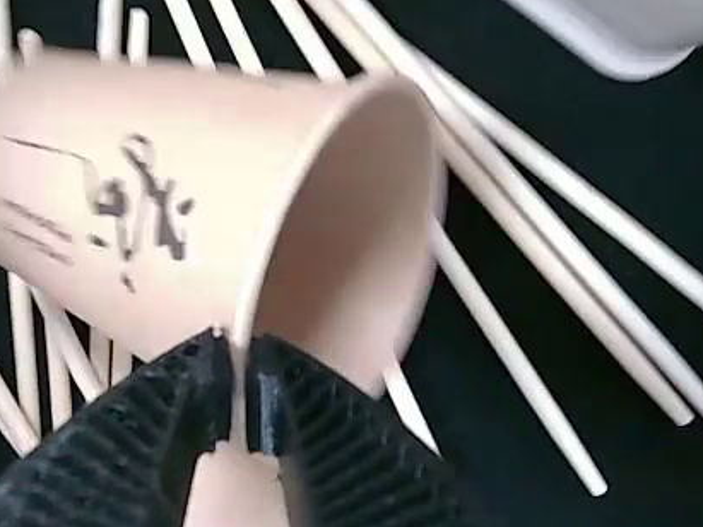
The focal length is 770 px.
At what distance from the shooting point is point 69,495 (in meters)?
0.093

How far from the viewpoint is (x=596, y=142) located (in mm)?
216

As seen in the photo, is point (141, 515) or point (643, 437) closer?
point (141, 515)

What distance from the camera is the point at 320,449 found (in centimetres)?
10.6

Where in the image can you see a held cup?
(154, 218)

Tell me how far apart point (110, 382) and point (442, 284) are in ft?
0.319

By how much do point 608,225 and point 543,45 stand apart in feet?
0.169

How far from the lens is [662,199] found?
221mm

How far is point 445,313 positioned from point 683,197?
0.071 metres

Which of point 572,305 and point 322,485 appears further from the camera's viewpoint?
point 572,305

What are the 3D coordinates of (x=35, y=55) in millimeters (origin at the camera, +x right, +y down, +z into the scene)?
(-82, -54, 195)

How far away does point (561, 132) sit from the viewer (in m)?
0.215

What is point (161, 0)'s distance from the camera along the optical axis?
20.1 centimetres

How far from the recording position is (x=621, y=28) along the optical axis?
8.10 inches

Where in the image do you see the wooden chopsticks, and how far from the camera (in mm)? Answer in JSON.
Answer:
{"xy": [307, 35], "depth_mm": 205}

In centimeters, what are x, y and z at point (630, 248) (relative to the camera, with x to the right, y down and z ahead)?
(7.6, -0.4, 22.1)

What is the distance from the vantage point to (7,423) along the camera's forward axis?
0.697 ft
